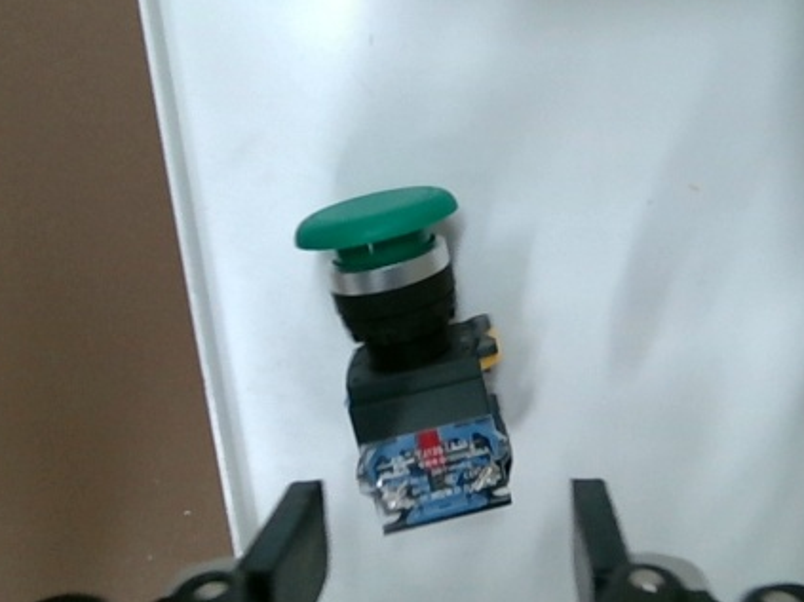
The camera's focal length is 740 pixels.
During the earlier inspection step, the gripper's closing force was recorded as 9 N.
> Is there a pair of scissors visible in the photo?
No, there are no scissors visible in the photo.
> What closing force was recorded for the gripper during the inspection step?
The recorded closing force was 9 N.
> What is the distance that the fingertips are from the button at (402, 348)? Tell me briefly.
Roughly 7.4 centimeters.
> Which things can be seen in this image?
The image shows a push-button switch, two dark gripper fingers, a white surface and a brown area to the left.
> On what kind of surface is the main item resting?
A smooth white surface
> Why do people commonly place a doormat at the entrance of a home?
A doormat allows people to wipe dirt and moisture from their shoes before entering.
